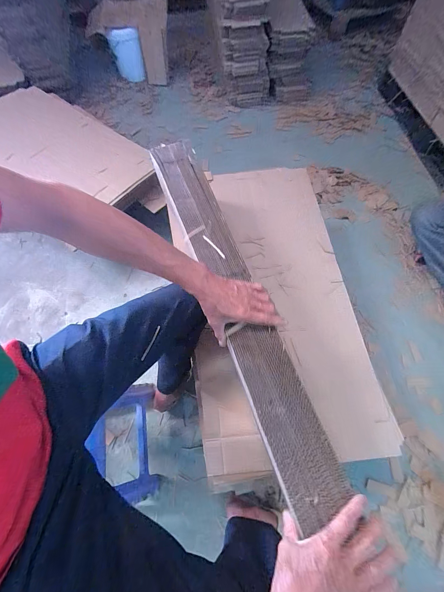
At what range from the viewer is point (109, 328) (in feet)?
1.644

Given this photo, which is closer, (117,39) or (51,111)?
(51,111)

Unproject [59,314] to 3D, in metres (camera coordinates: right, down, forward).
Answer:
(-0.669, 0.076, 1.058)

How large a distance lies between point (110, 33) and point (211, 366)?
74.01 inches

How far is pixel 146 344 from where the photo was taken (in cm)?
52.7

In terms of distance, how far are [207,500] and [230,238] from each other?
0.774 meters

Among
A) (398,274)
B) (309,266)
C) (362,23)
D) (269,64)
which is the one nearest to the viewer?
(309,266)

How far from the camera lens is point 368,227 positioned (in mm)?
1184

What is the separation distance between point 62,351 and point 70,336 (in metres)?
0.031

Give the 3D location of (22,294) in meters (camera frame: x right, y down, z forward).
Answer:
(-0.836, -0.006, 1.077)

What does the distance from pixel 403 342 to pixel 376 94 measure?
4.986 feet

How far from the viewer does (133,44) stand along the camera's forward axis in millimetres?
1435

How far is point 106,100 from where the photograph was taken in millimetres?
1565

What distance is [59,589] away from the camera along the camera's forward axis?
329 millimetres

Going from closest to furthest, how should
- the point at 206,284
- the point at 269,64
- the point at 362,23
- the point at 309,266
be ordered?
the point at 206,284
the point at 309,266
the point at 269,64
the point at 362,23

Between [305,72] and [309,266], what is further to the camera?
[305,72]

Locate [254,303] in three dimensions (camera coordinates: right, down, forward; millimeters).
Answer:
(61, 15, 479)

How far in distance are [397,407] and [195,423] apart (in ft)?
2.216

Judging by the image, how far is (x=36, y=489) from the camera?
0.352 meters

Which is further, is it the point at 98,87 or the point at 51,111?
the point at 98,87

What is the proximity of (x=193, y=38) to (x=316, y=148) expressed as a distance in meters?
1.006

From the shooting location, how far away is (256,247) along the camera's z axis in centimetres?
83.6

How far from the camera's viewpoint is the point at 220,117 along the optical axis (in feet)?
4.940
